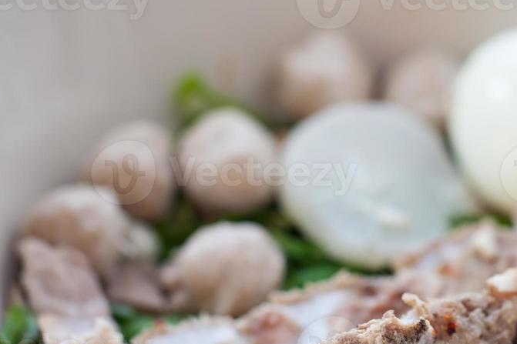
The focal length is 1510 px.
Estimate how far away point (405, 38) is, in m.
0.406
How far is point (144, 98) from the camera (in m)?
0.389
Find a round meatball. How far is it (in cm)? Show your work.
Location: (224, 269)
Edges: (165, 286), (282, 253)
Span in pixels = √((282 − 165)² + (286 − 253)²) = 122 px
Actual span ≈ 2.8 cm
Distance from the camera = focal length × actual span ÷ span in pixels = 1510 × 2.8 ÷ 122 = 34.7 cm
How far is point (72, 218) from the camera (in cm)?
34.6
